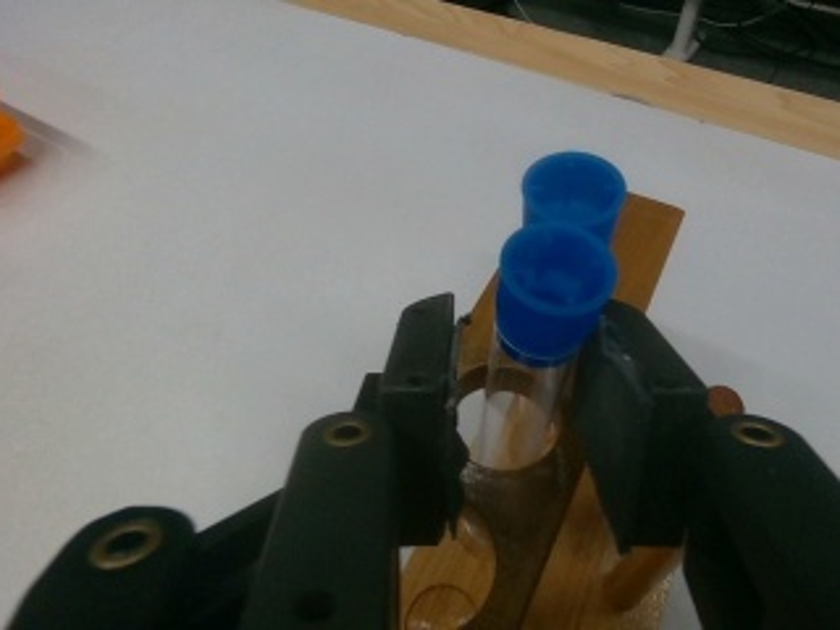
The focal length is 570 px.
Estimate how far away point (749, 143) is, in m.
0.30
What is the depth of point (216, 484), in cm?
18.9
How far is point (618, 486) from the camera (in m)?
0.08
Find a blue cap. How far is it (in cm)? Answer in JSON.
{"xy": [557, 284], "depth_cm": 6.9}
